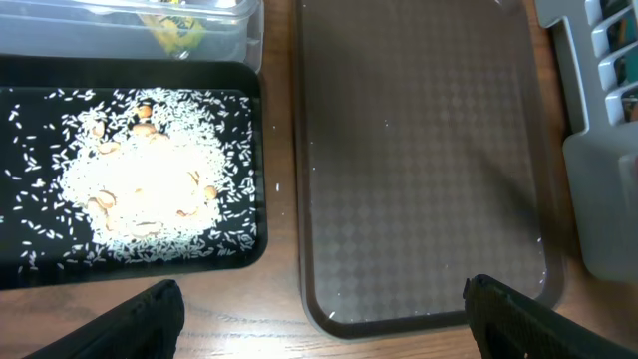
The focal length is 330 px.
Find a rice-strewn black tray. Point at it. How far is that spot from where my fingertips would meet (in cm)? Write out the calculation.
Where the fingertips would meet: at (318, 294), depth: about 9.5 cm
Rice-strewn black tray: at (40, 274), depth: about 27.3 cm
Forward = object depth - fingertip depth = 27.3 - 9.5 = 17.8 cm
Right of the fingertips: about -23.8 cm
Down from the fingertips: about 4.7 cm
Distance = sqrt(forward^2 + right^2 + down^2) = sqrt(17.8^2 + (-23.8)^2 + 4.7^2) = 30.1 cm
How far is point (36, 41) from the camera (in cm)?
26.0
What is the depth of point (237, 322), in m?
0.299
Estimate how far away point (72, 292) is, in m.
0.276
